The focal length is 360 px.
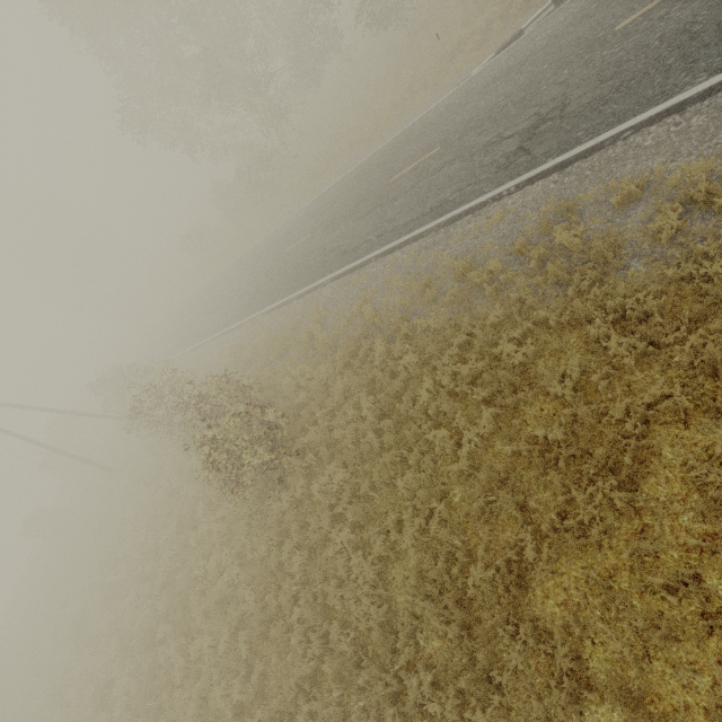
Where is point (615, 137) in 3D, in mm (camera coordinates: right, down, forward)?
(5519, -4858, 7832)

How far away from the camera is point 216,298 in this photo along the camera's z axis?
25.0 metres

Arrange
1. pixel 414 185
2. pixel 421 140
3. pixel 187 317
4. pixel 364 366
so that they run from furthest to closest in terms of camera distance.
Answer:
pixel 187 317
pixel 421 140
pixel 414 185
pixel 364 366

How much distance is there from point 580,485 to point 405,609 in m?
3.87

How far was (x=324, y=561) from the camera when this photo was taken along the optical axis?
862 centimetres

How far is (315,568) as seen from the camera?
859 cm

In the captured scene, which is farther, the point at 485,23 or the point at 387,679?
the point at 485,23

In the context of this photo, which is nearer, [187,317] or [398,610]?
[398,610]

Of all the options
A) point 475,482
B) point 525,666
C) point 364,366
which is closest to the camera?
point 525,666

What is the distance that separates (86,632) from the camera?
1562 cm

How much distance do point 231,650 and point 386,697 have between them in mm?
5124

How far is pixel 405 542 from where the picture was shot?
6637mm

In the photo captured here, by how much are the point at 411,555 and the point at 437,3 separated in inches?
1058

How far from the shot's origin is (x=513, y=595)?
18.5 feet

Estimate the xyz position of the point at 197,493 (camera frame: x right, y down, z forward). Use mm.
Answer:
(-6015, 4891, 13320)

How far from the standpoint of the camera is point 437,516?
22.1ft

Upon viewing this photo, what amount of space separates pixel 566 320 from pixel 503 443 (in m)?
2.68

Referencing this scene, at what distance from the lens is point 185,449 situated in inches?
379

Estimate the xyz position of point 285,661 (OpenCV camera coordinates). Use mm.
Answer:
(-1658, 6643, 7977)

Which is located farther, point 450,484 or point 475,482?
point 450,484

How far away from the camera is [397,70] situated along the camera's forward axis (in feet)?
63.3
